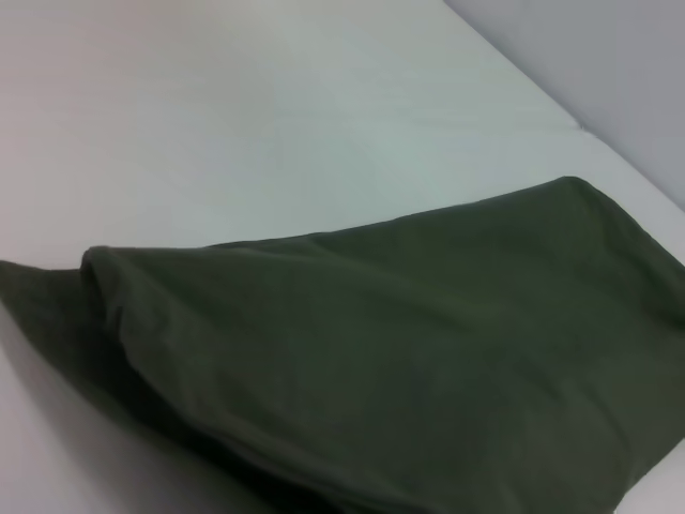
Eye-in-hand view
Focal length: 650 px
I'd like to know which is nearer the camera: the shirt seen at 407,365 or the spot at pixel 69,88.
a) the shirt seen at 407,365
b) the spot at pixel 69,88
a)
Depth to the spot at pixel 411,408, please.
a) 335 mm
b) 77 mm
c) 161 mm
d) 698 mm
a)
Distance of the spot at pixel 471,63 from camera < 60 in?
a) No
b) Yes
b)
